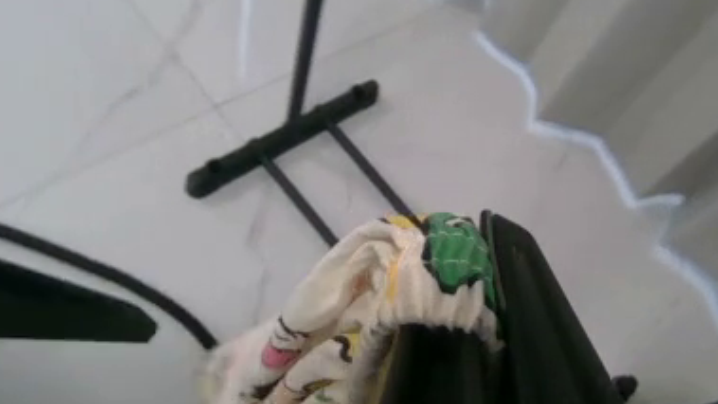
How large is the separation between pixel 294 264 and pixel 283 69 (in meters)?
0.395

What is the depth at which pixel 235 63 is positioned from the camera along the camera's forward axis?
1183mm

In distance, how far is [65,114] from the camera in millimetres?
1058

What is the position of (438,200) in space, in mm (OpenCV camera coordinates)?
(154, -2, 1149)

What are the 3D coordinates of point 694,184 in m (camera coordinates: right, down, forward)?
(0.658, -0.035, 1.138)

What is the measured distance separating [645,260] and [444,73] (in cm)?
56.6

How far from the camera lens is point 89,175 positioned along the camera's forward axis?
1.020 meters

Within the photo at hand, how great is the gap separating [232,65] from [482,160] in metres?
0.505

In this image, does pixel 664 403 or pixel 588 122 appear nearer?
pixel 664 403

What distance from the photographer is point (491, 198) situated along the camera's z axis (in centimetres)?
117.7

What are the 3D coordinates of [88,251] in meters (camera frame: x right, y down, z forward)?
(-0.404, 0.077, 0.965)

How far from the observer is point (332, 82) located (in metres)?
1.218

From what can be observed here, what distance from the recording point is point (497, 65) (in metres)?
1.331

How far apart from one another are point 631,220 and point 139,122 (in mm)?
958

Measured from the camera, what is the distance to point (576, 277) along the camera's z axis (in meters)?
1.134

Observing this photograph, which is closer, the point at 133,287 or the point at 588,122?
the point at 133,287

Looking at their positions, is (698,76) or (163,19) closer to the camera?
(698,76)

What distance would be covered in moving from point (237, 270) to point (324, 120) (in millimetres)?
321

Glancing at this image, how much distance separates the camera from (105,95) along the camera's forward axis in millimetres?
1092

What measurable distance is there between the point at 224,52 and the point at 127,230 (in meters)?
0.392

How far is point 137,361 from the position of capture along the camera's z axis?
90.8 centimetres
